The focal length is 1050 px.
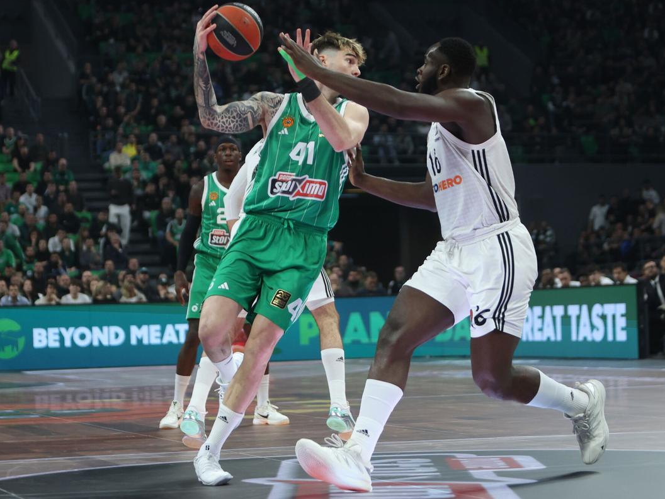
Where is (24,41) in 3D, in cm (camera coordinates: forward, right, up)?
(2955, -859, 579)

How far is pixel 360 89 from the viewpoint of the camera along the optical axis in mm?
4785

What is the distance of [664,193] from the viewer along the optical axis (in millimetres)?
28366

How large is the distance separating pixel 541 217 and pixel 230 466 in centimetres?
2243

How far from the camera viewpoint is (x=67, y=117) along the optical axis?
87.6ft

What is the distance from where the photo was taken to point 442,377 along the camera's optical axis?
14.1m

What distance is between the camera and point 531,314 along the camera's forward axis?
18.5 meters

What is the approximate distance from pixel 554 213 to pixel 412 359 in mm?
10156

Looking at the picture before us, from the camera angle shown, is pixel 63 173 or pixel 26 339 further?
pixel 63 173

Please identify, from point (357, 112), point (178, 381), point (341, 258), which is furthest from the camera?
point (341, 258)

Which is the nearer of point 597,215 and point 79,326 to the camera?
point 79,326

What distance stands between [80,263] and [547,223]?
39.7ft

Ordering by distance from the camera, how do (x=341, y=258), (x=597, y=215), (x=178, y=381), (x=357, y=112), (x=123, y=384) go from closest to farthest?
(x=357, y=112) → (x=178, y=381) → (x=123, y=384) → (x=341, y=258) → (x=597, y=215)

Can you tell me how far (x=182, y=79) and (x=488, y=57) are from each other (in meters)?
11.3

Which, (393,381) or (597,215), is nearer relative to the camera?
(393,381)

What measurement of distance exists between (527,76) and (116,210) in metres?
16.1

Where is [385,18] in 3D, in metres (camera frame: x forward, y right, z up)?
(33.74, 1.70, 7.39)

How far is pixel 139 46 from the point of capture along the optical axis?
2744 cm

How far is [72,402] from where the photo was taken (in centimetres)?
1168

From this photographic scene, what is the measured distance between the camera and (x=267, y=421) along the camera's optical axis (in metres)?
8.80

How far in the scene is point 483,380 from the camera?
18.1 feet

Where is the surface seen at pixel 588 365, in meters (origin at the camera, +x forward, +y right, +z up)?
(15.77, 3.84, -1.74)

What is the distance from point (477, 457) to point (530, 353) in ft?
39.7
